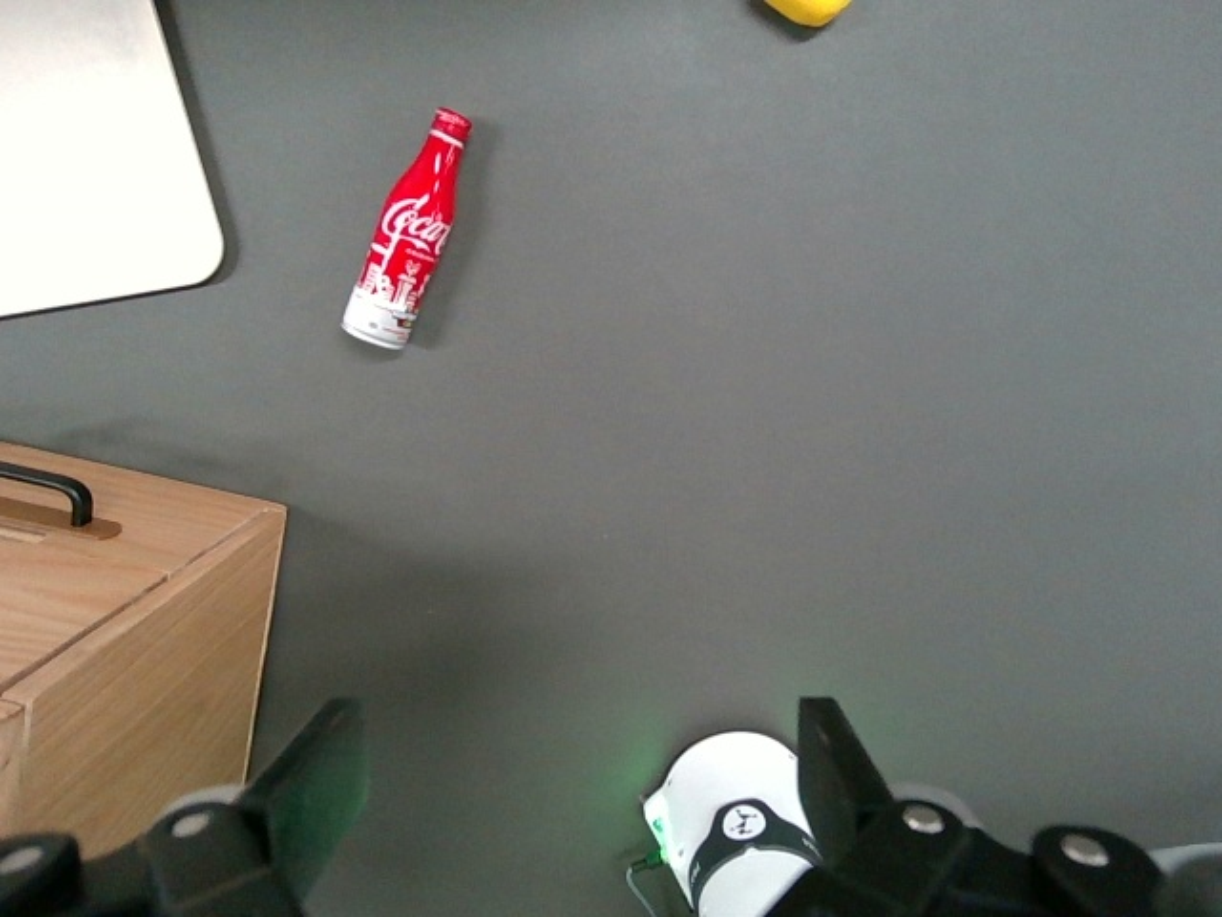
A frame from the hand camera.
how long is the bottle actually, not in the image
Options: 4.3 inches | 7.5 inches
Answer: 7.5 inches
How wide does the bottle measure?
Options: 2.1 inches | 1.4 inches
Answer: 2.1 inches
